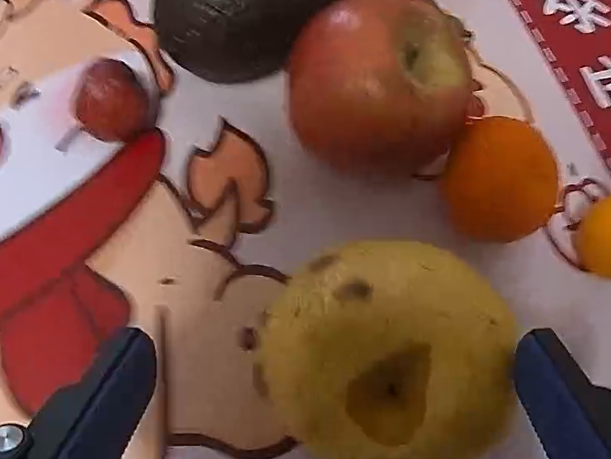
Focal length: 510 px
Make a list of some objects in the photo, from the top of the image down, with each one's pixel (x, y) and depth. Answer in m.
red apple: [110, 102], 0.170 m
orange tangerine: [500, 181], 0.161 m

